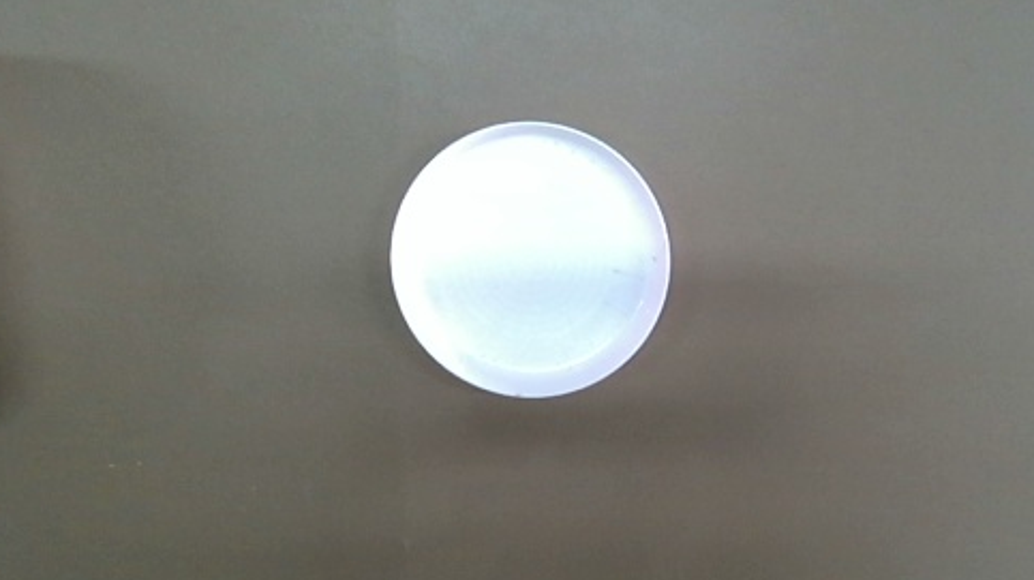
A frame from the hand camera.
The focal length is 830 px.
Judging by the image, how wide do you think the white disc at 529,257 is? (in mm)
184 mm

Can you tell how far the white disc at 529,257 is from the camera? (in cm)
56.4 cm

